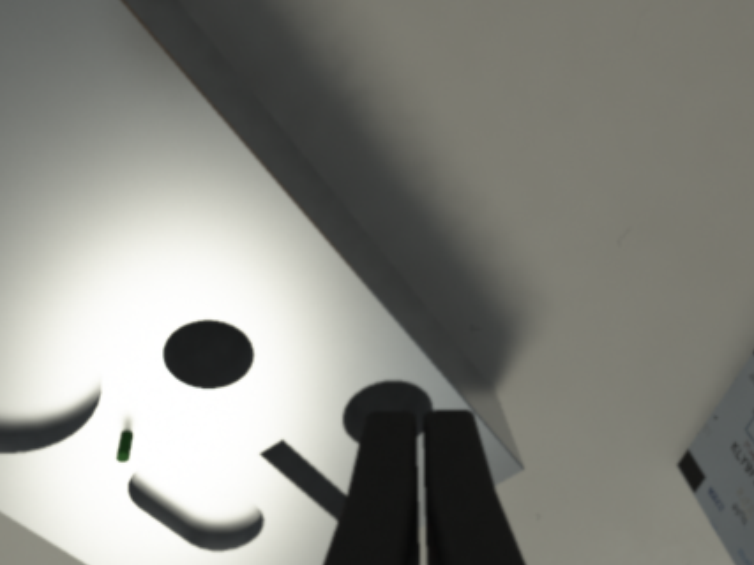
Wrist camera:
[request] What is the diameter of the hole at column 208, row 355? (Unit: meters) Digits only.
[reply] 0.025
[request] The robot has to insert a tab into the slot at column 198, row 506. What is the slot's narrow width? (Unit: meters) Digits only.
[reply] 0.027
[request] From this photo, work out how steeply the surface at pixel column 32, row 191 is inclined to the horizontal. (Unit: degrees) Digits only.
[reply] 0
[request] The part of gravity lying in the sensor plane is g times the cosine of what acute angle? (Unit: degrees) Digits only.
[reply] 56
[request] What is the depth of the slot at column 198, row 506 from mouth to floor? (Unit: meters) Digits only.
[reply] 0.007
